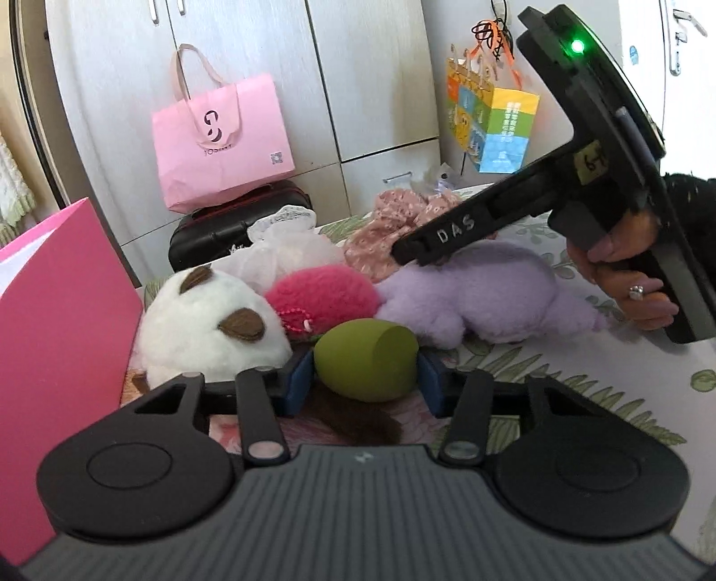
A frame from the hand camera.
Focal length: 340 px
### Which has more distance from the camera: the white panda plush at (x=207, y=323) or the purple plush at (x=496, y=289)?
the purple plush

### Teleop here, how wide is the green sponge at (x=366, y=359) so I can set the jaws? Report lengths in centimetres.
4.2 cm

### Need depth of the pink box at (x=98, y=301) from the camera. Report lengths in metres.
0.178 m

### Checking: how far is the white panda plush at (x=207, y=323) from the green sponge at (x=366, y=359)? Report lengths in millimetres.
67 mm

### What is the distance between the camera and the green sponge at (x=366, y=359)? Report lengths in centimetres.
12.3 cm

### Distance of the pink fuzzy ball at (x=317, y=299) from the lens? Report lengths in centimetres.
17.0 cm

